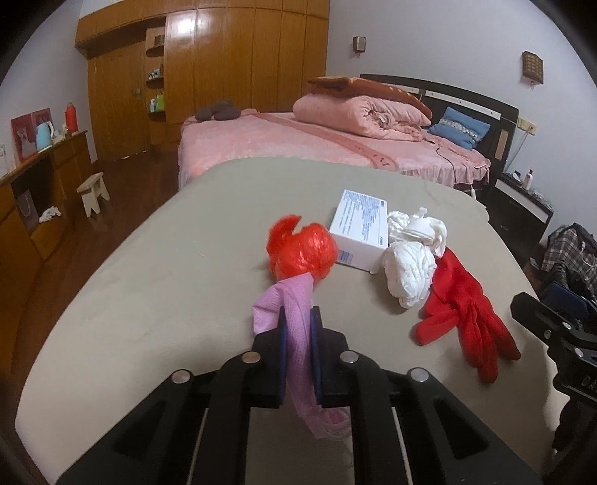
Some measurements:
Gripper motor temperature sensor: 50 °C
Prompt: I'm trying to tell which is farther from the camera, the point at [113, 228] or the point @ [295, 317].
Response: the point at [113, 228]

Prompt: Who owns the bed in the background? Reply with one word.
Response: Unknown

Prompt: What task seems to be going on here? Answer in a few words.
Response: Picking up a pink item

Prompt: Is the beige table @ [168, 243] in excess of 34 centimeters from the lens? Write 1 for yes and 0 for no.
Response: 0

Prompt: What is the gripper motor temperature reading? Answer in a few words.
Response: 50 °C

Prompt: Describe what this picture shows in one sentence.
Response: A black gripper reaches over a pale table holding some crumpled items, a piece of red cloth and a small white box, with a bed and wooden furniture in the room behind.

